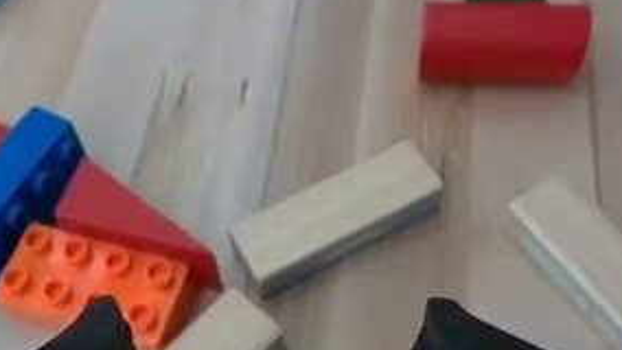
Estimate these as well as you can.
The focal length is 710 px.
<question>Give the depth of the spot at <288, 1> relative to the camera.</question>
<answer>approximately 339 mm</answer>
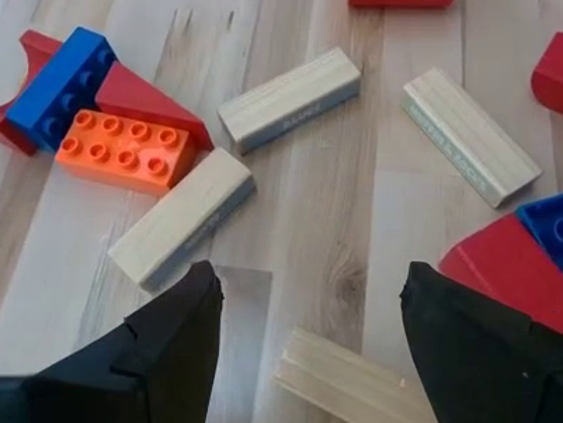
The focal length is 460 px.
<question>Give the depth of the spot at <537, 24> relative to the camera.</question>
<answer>approximately 262 mm</answer>
